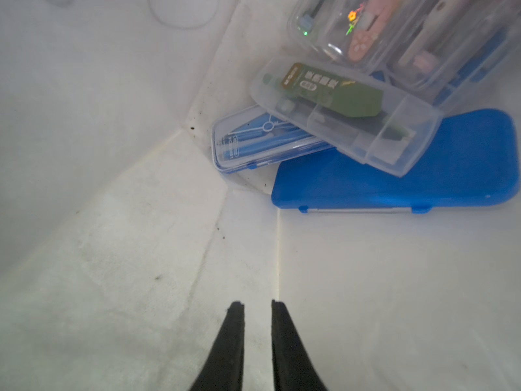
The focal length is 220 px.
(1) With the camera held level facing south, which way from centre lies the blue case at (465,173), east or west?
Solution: west
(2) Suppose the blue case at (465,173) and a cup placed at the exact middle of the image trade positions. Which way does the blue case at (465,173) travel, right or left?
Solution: left
